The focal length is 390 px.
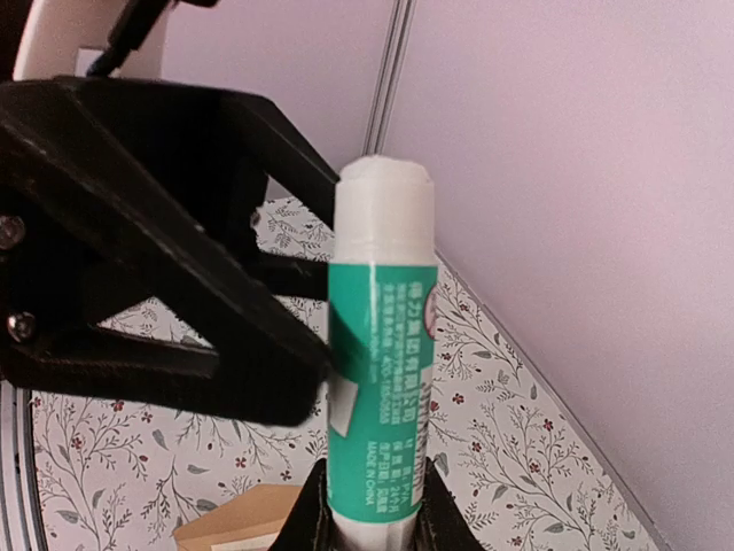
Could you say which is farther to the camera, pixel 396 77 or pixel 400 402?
pixel 396 77

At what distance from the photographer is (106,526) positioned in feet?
0.986

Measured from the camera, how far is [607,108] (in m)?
0.394

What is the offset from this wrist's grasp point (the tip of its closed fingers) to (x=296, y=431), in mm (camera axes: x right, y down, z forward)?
(-88, 138, 349)

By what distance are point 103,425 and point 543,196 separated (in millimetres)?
666

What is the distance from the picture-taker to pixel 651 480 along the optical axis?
0.412 metres

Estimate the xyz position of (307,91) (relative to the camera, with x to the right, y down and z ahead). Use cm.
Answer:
(-11.6, -34.8, 68.9)

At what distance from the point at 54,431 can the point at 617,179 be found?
2.546 ft

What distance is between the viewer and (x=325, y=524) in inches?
2.63

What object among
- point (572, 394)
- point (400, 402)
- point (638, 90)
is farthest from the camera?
point (572, 394)

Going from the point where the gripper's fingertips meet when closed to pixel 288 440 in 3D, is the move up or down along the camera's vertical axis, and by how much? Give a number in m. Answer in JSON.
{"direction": "down", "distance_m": 0.147}

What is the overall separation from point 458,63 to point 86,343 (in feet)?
2.202

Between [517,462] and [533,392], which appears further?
[533,392]

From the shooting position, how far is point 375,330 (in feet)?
0.200

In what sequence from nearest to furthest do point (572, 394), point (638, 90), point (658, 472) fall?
point (638, 90)
point (658, 472)
point (572, 394)

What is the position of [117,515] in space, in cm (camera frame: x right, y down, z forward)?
(-27.9, 26.9, 31.4)

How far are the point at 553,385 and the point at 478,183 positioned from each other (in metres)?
0.353

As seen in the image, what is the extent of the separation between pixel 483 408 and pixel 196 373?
52.2cm

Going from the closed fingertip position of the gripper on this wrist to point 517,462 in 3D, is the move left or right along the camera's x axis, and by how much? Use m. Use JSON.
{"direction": "right", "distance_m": 0.197}

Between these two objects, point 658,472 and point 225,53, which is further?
point 225,53

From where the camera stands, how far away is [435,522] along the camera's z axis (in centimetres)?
6.3

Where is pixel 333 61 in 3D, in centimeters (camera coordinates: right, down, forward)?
(-6.7, -40.1, 66.6)

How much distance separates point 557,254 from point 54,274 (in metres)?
0.567

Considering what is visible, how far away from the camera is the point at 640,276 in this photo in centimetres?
41.0

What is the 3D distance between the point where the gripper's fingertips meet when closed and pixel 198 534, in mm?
368

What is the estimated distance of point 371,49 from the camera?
2.243 feet

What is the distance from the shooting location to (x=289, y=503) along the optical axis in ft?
1.196
